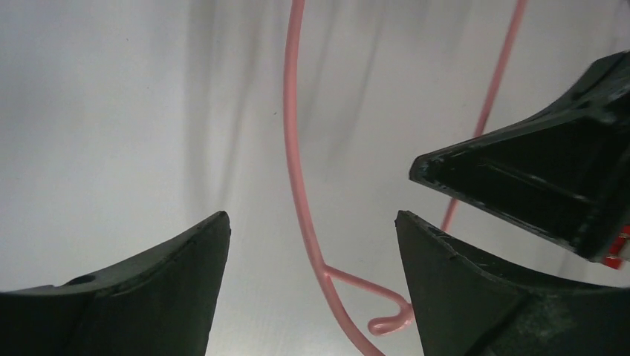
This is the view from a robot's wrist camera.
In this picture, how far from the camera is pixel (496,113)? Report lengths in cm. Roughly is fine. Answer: Roughly 34 cm
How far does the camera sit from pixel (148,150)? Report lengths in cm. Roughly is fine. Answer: Roughly 20 cm
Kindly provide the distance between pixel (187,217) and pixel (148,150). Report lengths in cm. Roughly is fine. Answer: Roughly 5 cm
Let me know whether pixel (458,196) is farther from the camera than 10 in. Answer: Nope
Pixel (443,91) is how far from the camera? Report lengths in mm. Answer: Roughly 300 mm
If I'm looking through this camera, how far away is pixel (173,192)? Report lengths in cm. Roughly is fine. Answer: Roughly 21 cm
